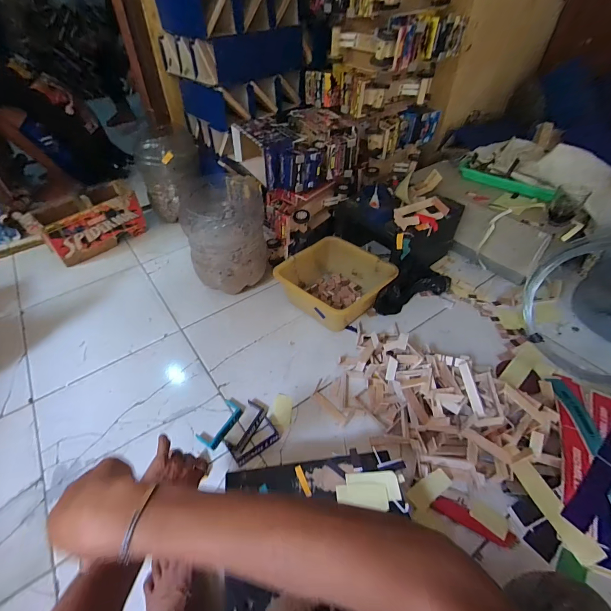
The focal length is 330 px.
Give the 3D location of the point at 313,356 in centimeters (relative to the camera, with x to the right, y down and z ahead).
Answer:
(1.6, 13.5, 88.3)

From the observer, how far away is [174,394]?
2.649ft

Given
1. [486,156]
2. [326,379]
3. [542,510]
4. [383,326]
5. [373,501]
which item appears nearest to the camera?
[373,501]

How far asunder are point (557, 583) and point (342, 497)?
0.29 meters

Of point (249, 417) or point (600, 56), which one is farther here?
point (600, 56)

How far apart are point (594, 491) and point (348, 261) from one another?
0.73 metres

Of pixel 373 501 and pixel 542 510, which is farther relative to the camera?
pixel 542 510

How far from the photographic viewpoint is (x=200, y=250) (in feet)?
3.02

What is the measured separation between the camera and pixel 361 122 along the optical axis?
1083mm

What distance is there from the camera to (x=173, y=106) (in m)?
1.25

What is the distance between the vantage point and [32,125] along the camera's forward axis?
1290 mm

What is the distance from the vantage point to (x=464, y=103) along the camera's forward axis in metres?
1.25

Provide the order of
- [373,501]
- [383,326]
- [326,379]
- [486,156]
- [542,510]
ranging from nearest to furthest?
1. [373,501]
2. [542,510]
3. [326,379]
4. [383,326]
5. [486,156]

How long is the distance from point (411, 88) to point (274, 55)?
0.46m

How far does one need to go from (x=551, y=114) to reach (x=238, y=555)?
163.7 centimetres

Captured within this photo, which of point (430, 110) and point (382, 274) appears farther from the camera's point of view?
point (430, 110)

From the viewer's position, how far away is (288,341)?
91.2 cm

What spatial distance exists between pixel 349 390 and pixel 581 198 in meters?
0.73

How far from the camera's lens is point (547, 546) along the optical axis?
1.995 feet

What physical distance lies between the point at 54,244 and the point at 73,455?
75.1 centimetres

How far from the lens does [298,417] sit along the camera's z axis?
0.77 m

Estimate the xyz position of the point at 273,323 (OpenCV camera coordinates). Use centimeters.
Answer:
(-9.5, 5.1, 94.8)

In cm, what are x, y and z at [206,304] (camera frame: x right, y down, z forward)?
(-31.3, -0.2, 102.1)
